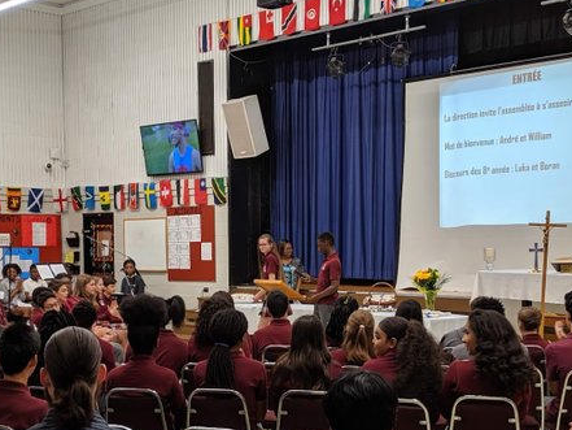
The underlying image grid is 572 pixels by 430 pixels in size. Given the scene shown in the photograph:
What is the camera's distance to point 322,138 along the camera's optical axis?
11.5 meters

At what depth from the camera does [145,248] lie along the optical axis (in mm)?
12853

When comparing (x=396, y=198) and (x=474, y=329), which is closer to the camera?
(x=474, y=329)

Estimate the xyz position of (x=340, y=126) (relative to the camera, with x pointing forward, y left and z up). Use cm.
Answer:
(1137, -77, 125)

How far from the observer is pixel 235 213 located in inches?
461

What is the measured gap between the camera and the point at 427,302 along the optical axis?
25.7 feet

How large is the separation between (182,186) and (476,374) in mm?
8888

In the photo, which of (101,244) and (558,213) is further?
(101,244)

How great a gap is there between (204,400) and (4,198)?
1033 cm

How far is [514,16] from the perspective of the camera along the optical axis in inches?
379

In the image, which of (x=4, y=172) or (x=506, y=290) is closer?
(x=506, y=290)

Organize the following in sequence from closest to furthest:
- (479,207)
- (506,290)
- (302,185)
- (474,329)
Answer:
(474,329) → (506,290) → (479,207) → (302,185)

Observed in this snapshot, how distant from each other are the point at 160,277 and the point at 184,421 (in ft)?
29.2

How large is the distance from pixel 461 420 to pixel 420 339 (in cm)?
46

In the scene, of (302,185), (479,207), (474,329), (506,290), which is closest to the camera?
(474,329)

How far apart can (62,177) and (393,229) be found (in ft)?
21.0

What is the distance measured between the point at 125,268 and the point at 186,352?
745 cm

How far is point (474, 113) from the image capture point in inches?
381

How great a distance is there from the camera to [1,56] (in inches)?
527

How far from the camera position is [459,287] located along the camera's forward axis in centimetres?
978

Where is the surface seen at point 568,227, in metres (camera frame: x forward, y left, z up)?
(8.83, -3.12, -0.14)

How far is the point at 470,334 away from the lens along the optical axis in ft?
12.9

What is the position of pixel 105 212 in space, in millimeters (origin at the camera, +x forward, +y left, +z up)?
(13495, 3030, 43)
